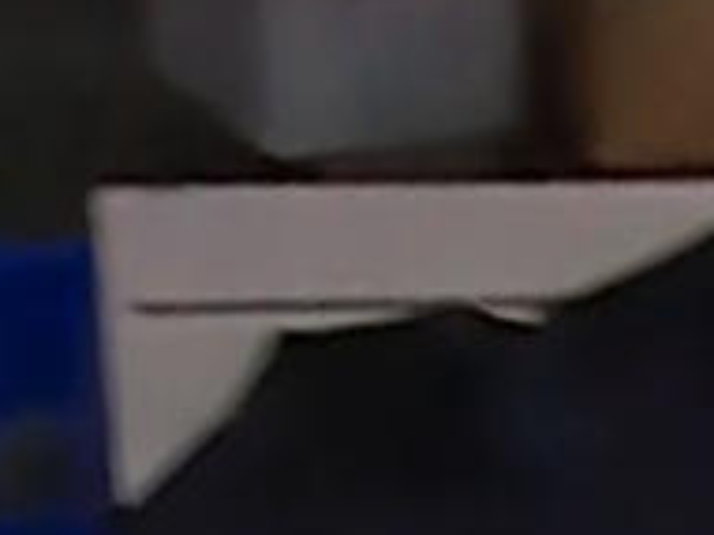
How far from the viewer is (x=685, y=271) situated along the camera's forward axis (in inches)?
52.57

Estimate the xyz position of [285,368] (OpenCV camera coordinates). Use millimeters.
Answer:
(-39, 56, 1167)

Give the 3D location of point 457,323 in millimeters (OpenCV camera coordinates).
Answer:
(56, 31, 1184)

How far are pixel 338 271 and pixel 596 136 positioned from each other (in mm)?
1148

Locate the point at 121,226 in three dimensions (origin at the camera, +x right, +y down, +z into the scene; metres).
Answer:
(-0.149, -0.026, 1.348)

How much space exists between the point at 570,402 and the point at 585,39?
1.285m

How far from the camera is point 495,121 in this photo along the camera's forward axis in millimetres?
2466

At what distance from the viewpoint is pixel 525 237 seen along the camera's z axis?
1.372 m

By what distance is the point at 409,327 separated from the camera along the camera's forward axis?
1.181m

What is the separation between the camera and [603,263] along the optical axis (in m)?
1.351

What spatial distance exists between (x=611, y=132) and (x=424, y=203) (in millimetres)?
1100

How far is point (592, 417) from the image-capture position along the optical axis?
1.128 metres

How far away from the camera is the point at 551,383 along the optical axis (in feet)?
3.825

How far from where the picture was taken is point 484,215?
4.544ft

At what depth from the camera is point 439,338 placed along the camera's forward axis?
118.6 cm

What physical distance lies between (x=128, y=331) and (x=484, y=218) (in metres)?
0.245
